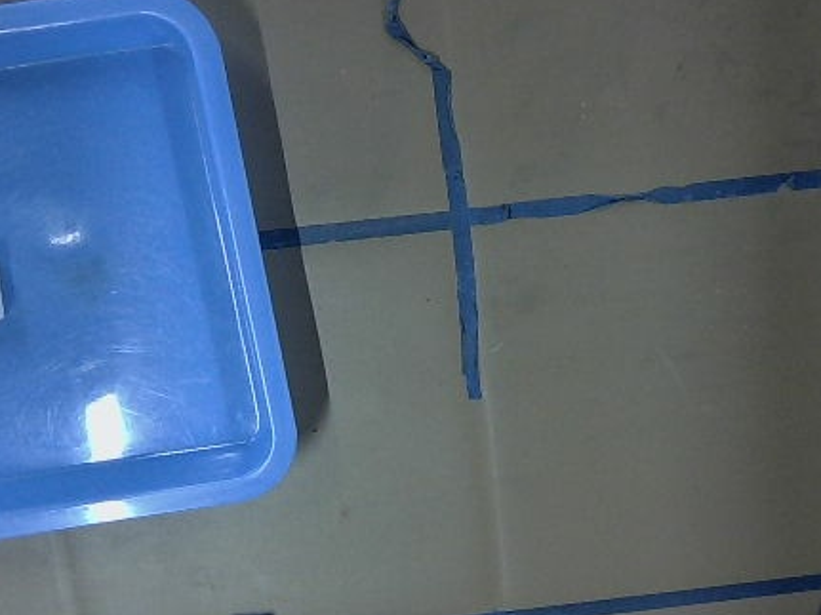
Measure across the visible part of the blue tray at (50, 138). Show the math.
True size ≈ 26.0 cm
Edge pixels: (5, 7), (83, 523)
Size in pixels = sqrt((83 - 5)^2 + (523 - 7)^2) = 522 px
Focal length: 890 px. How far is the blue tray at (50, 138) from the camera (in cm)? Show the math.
Distance from the camera = focal length * true size / size in pixels = 890 * 26.0 / 522 = 44.3 cm
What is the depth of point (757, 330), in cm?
49.3
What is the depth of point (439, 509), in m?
0.508
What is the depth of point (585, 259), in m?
0.481
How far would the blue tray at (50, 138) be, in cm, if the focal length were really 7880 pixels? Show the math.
Distance from the camera = focal length * true size / size in pixels = 7880 * 26.0 / 522 = 392.5 cm
